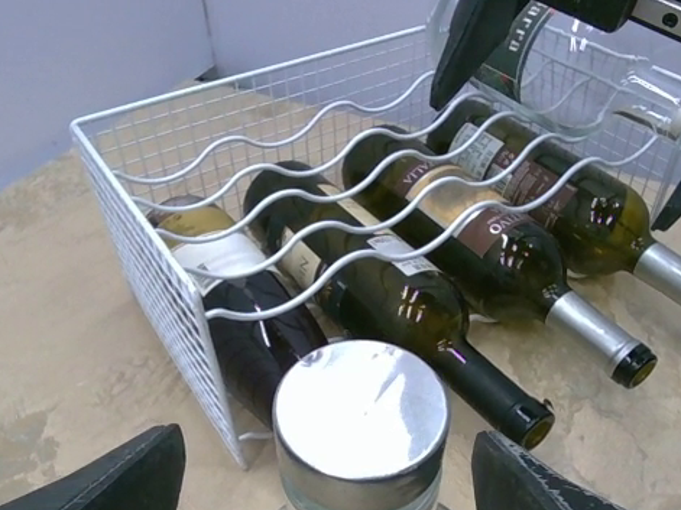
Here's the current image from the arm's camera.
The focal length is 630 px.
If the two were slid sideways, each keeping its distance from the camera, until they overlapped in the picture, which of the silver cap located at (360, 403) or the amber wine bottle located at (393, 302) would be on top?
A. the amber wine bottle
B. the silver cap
B.
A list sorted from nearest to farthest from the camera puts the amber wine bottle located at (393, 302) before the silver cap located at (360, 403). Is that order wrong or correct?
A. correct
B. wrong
B.
